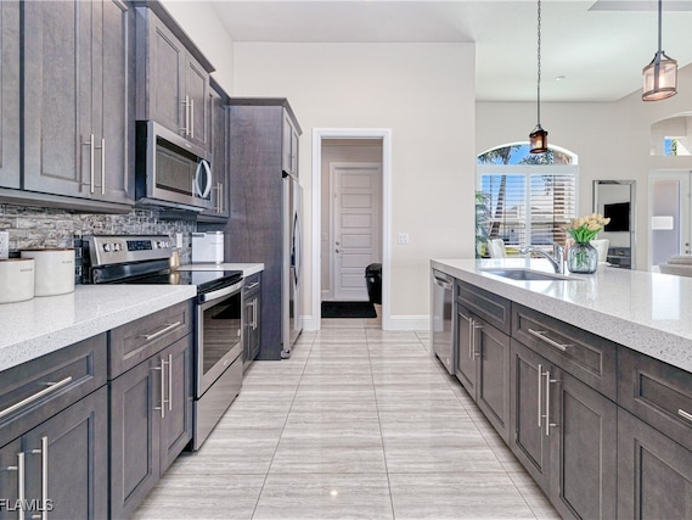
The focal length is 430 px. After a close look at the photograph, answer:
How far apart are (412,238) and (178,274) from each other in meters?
2.94

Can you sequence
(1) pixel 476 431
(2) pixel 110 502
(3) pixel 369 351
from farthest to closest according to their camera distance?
(3) pixel 369 351, (1) pixel 476 431, (2) pixel 110 502

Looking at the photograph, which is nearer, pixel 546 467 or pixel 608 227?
pixel 546 467

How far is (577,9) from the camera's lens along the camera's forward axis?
4.18m

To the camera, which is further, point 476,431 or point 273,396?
point 273,396

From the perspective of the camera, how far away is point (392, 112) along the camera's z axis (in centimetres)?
499

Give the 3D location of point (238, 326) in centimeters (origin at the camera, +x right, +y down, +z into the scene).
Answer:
(-72, 45, 292)

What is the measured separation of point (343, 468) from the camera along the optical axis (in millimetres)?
1990

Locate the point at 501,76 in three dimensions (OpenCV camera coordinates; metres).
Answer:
(2.21, -2.61, 6.03)

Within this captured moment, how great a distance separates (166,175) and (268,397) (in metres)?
1.56

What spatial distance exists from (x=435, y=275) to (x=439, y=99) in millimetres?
2395

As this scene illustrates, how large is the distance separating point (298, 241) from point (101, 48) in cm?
254

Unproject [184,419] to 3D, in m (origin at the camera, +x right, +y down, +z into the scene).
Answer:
(-0.74, 0.73, 2.00)

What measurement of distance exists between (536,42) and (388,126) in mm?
1952

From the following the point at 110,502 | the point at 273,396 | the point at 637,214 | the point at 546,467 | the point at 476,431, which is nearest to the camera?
the point at 110,502

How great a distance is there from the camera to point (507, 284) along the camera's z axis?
194 cm

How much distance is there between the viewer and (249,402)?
9.29ft

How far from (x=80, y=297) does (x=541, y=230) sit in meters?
7.25

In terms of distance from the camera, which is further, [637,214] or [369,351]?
[637,214]

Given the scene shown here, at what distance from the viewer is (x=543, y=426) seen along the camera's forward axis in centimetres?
162

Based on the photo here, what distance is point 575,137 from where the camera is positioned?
23.6ft

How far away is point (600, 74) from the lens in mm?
5925

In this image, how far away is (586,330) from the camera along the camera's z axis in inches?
50.8
